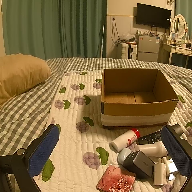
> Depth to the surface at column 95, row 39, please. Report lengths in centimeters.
225.1
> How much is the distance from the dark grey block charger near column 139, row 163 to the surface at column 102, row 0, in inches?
100.6
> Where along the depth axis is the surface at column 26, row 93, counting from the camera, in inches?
12.9
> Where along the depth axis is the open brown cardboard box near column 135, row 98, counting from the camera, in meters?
0.465
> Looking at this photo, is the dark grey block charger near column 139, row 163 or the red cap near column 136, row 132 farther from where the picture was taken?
red cap
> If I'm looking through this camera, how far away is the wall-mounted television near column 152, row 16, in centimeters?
178.7
